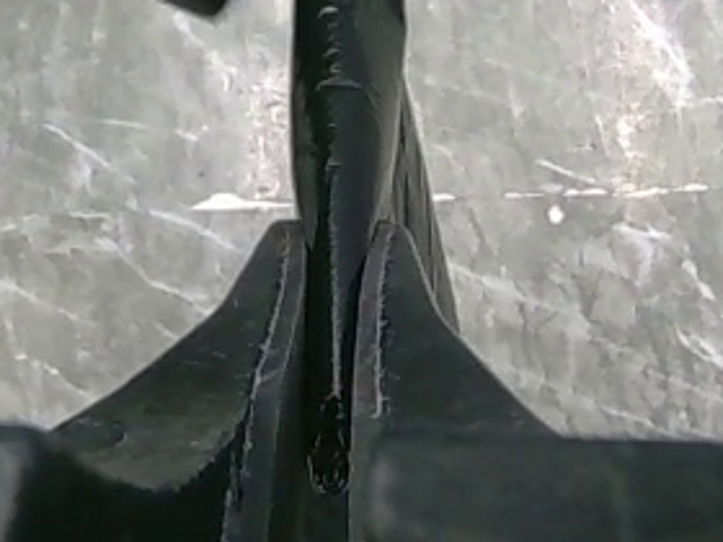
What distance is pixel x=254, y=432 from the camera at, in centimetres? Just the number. 8.1
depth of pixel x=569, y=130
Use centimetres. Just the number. 41.5
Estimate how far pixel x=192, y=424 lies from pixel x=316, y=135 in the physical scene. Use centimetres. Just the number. 6.7
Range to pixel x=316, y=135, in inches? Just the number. 5.5
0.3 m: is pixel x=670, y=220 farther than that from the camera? yes
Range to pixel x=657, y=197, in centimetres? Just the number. 40.8
